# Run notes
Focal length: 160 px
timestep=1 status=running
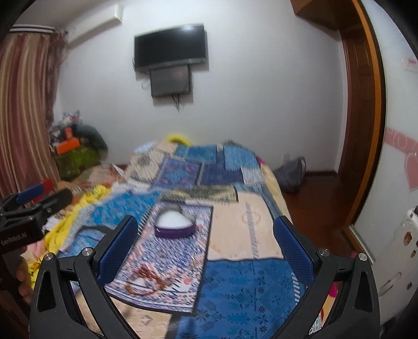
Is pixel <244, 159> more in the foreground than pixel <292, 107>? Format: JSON {"value": true}
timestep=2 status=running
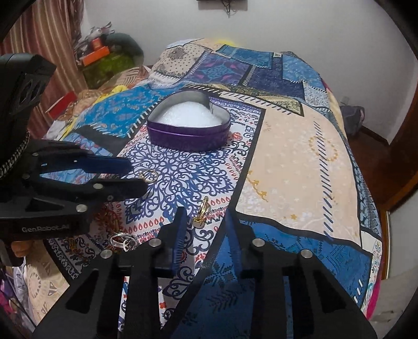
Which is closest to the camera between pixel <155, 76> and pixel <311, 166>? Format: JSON {"value": "pixel <311, 166>"}
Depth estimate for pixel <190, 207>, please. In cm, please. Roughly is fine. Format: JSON {"value_cm": 14}
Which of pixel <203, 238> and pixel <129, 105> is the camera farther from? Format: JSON {"value": "pixel <129, 105>"}
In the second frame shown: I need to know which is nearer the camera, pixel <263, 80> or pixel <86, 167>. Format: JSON {"value": "pixel <86, 167>"}
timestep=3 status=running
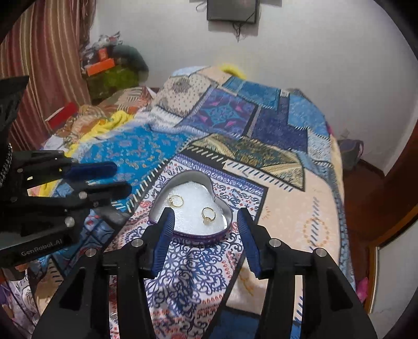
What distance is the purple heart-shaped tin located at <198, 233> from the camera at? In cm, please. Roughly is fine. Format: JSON {"value_cm": 17}
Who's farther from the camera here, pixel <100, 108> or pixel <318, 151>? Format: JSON {"value": "pixel <100, 108>"}
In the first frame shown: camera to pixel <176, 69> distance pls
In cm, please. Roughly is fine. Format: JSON {"value_cm": 129}
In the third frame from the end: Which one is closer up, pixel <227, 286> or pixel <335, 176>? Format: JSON {"value": "pixel <227, 286>"}
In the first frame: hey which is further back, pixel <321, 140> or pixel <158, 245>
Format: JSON {"value": "pixel <321, 140>"}
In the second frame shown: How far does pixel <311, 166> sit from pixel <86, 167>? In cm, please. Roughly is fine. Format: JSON {"value_cm": 25}
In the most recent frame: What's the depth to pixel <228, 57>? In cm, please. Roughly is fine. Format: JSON {"value_cm": 111}
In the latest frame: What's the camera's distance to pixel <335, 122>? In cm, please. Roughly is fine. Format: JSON {"value_cm": 107}
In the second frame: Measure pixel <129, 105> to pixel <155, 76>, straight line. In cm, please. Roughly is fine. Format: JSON {"value_cm": 27}
